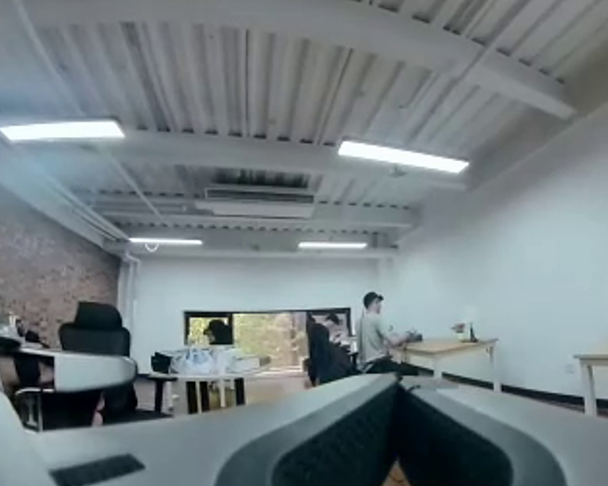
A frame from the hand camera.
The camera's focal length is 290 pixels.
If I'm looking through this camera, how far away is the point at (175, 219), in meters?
4.643 meters
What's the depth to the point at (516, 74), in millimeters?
1554 millimeters
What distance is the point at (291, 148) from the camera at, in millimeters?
3014 millimeters
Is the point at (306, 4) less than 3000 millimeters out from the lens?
Yes
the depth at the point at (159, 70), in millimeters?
2117 millimeters
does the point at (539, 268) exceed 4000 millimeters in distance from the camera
No
